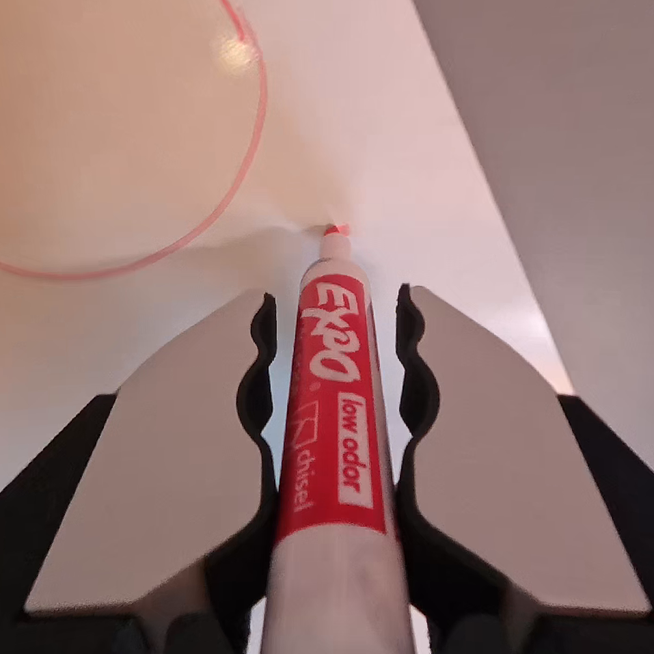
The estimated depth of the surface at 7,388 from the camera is 16.5 cm.
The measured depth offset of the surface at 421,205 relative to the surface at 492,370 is 6.0 cm.
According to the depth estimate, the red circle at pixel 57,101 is 15.0 cm from the camera.
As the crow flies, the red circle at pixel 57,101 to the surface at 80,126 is 0.8 cm.
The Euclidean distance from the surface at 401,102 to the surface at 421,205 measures 2.8 cm.
